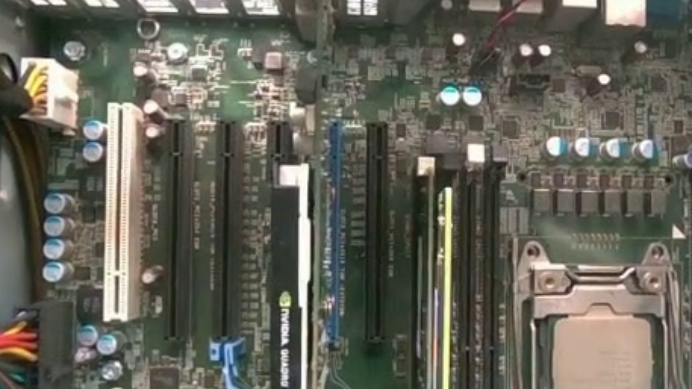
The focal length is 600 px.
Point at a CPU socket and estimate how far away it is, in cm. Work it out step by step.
Location: (601, 362)
Edges: (509, 360), (683, 356)
Span in the image = sqrt((683 - 509)**2 + (360 - 356)**2) = 174 px
Physical span ~ 7.7 cm
Depth = focal length * physical span / span in the image = 600 * 7.7 / 174 = 26.6 cm
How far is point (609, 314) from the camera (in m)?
0.256
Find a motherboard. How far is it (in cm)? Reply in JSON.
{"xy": [376, 53], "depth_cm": 25.8}
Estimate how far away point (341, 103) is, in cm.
25.6
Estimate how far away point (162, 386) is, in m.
0.246
